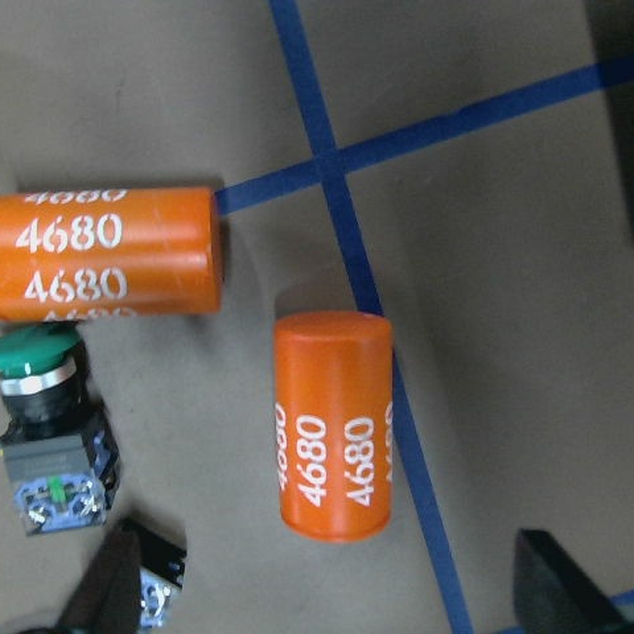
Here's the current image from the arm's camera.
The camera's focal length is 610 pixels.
required end effector move to reach the orange cylinder at (x=333, y=355): 6 mm right, then 38 mm up, then 60 mm forward.
TCP lateral offset to the green-capped button: 104 mm left.
